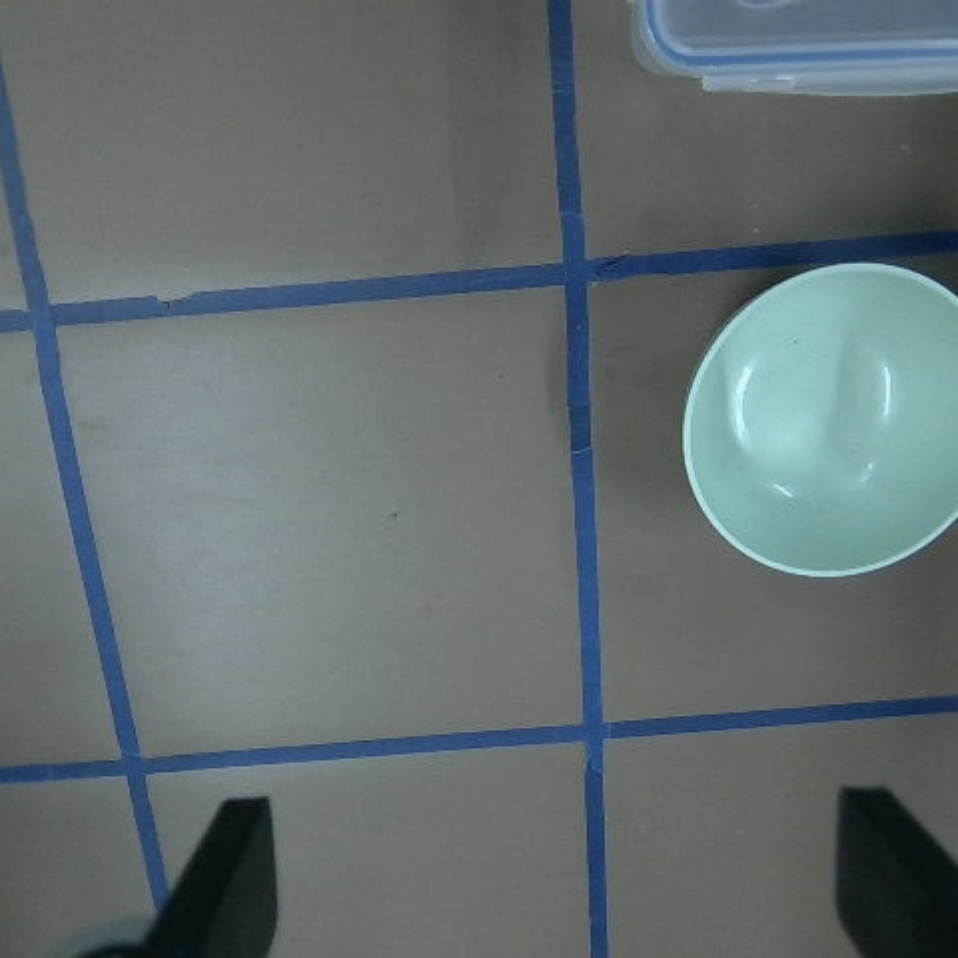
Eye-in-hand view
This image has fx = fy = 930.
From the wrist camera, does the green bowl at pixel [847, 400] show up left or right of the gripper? right
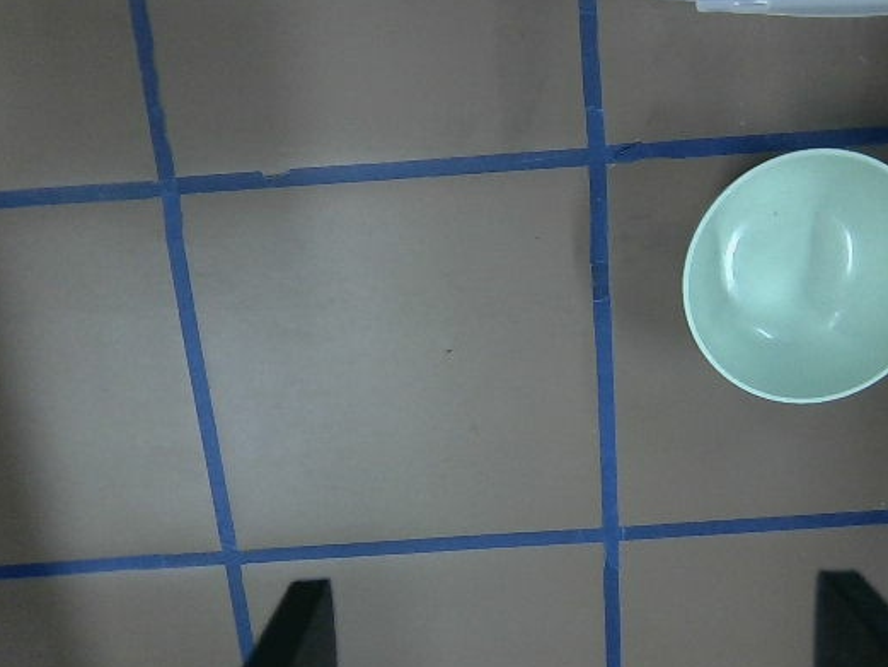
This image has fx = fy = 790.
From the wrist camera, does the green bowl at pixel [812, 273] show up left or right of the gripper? right
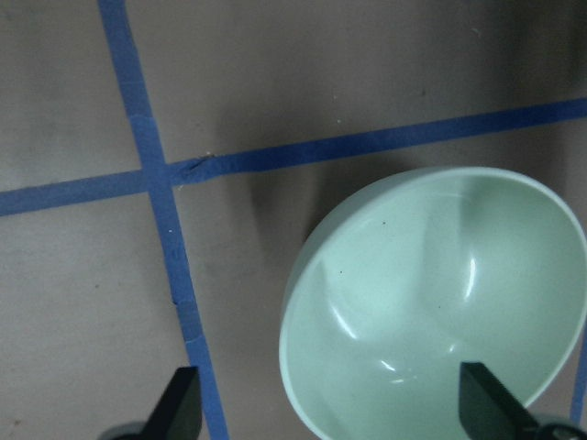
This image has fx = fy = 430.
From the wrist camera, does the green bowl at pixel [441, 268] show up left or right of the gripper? right
